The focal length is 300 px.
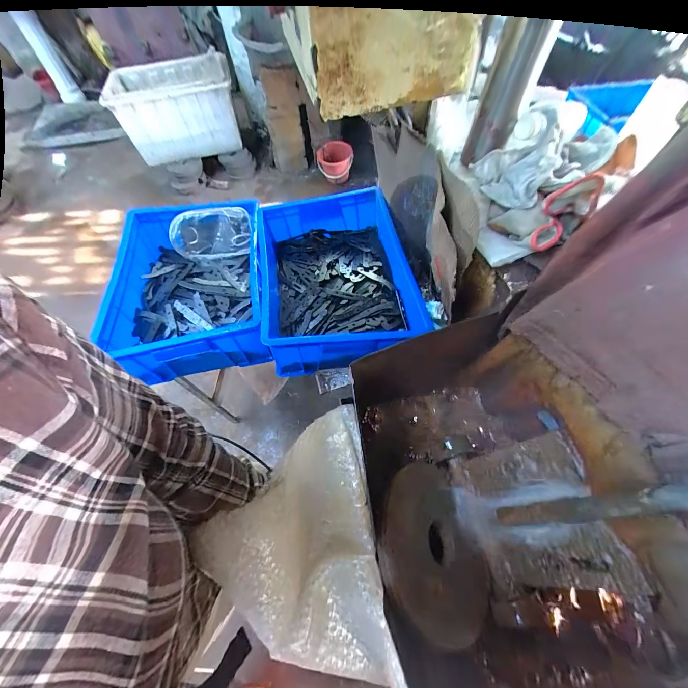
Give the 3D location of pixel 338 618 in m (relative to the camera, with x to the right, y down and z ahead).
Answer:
(-0.008, 0.374, 0.403)

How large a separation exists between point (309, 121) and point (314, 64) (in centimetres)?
159.0

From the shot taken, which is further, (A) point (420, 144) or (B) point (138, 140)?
(B) point (138, 140)

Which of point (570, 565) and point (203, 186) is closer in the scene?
point (570, 565)

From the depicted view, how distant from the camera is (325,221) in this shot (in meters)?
0.732

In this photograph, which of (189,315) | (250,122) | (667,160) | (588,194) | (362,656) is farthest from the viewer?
(250,122)

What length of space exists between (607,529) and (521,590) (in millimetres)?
169

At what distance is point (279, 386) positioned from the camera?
1.118 m

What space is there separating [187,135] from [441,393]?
2.225 metres

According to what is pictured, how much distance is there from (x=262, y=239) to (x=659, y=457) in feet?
2.237

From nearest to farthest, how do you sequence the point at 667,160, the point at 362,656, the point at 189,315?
the point at 667,160
the point at 362,656
the point at 189,315

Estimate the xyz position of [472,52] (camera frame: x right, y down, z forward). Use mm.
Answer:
(155, -354, 361)

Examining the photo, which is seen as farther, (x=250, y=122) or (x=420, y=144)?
(x=250, y=122)

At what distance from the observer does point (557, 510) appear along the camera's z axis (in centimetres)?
32.2

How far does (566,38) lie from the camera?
1851mm

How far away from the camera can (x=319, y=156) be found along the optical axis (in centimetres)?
172.9

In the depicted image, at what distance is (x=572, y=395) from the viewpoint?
308 millimetres

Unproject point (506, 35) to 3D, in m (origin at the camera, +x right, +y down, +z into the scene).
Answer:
(0.201, -0.382, 0.368)

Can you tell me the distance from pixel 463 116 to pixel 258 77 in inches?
68.83

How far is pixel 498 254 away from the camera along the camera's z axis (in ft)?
1.354

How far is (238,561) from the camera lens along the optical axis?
13.24 inches

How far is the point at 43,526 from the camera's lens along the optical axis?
150 millimetres

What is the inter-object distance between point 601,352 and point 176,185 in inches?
98.11
